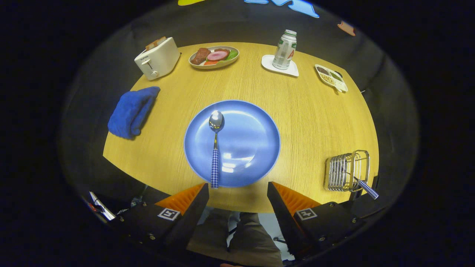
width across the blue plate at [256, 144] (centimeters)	20.2
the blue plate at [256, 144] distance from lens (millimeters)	260
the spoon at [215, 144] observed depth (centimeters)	24.4
